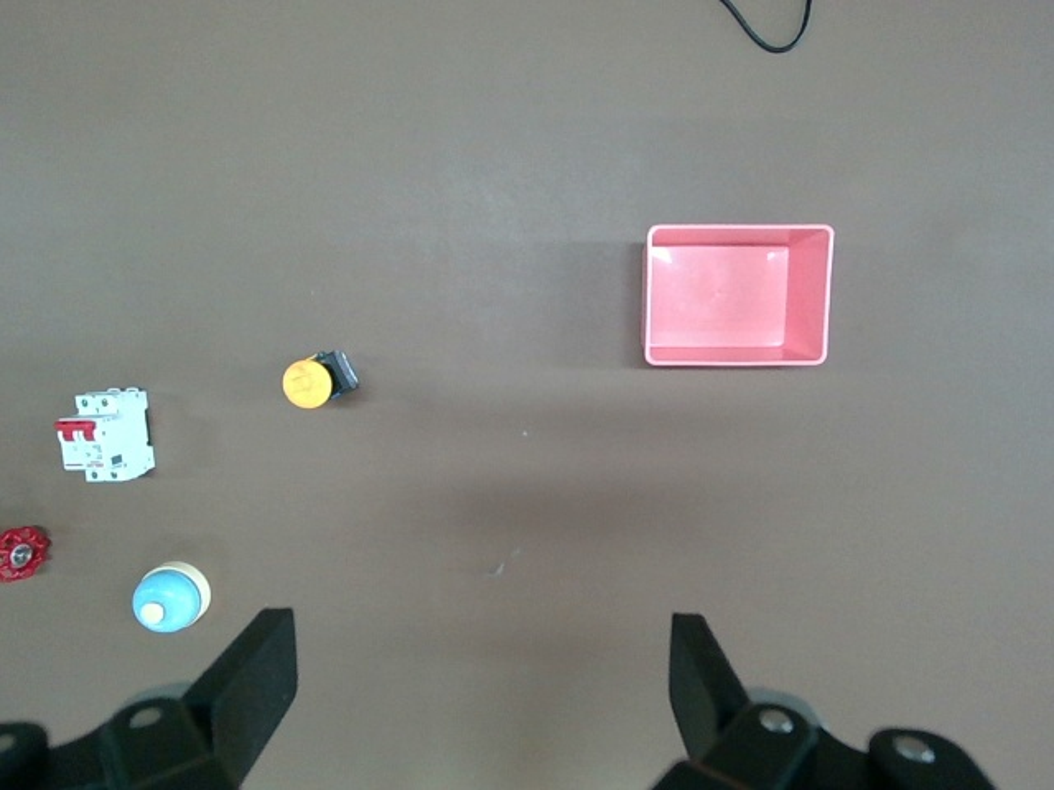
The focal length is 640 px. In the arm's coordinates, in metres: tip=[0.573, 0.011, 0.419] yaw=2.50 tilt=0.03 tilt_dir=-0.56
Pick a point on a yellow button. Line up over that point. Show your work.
Yellow button: pixel (305, 382)
Spot straight below the gripper: (527, 408)
Error right in the image: about -0.174 m
Error up in the image: about 0.034 m
Image right, in the arm's axes = (cos(yaw), sin(yaw)) = (cos(2.50), sin(2.50)) = (-0.801, 0.598)
Image up, in the arm's axes = (-sin(yaw), cos(yaw)) = (-0.598, -0.801)
Move = error right * image right + error up * image up = -0.174 * (-0.801, 0.598) + 0.034 * (-0.598, -0.801) = (0.119, -0.131) m
Goal = tip + move = (0.573, 0.011) + (0.119, -0.131) = (0.692, -0.120) m
Distance to move = sqrt(0.119^2 + (-0.131)^2) = 0.177 m
Lined up already (within 0.02 m)? 0.177 >= 0.02, so no
